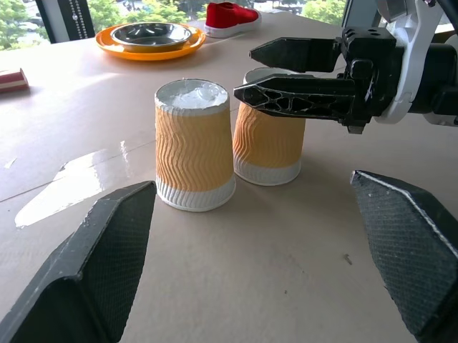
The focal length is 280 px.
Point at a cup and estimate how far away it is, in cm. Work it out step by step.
Pixel: (195, 158)
Edge pixels: (193, 79), (196, 210)
Size in the image = sqrt((196 - 193)^2 + (210 - 79)^2) = 131 px
True size ≈ 11.0 cm
Depth = focal length * true size / size in the image = 280 * 11.0 / 131 = 23.5 cm
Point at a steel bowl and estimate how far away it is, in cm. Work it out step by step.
Pixel: (140, 37)
Edge pixels: (111, 37), (189, 37)
Size in the image = 189 - 111 = 78 px
True size ≈ 14.5 cm
Depth = focal length * true size / size in the image = 280 * 14.5 / 78 = 52.1 cm
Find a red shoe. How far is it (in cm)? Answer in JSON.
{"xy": [227, 19], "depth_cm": 61.0}
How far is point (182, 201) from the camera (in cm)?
24.2
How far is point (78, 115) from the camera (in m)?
0.37
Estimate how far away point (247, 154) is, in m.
0.27
